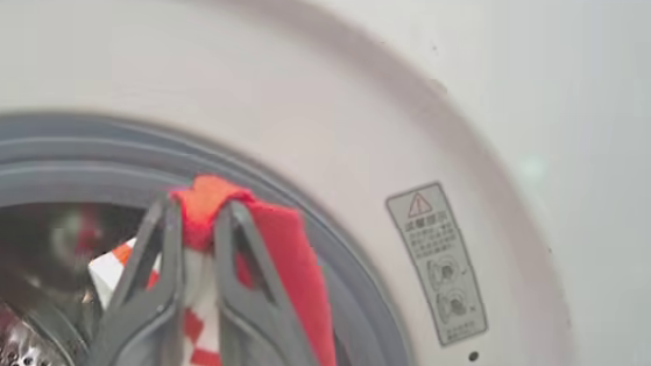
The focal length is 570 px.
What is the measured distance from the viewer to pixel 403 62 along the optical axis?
218 mm

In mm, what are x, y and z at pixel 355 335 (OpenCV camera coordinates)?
(11, 65, 253)

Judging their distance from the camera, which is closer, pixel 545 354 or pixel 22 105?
pixel 22 105

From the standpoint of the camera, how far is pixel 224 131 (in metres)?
0.209

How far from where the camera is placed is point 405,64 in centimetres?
21.8

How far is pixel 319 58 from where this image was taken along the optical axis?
216 millimetres

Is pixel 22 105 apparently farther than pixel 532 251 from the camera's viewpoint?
No

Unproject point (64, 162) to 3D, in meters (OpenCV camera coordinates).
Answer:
(-0.090, -0.006, 0.185)

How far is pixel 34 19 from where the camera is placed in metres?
0.172

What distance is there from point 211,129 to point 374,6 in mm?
73

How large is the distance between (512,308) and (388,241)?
0.212 feet

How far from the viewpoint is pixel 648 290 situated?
291mm

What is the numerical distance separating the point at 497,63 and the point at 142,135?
0.445 ft

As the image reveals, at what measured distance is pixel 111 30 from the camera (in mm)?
183

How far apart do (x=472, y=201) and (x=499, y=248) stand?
25 millimetres

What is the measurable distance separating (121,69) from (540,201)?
174 millimetres

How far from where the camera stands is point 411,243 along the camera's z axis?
0.256 metres

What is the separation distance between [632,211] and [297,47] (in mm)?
164

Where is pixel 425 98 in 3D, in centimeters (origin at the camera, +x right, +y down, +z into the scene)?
(3.7, -3.2, 23.0)

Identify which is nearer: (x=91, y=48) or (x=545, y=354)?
(x=91, y=48)

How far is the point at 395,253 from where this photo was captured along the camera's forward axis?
0.255 m
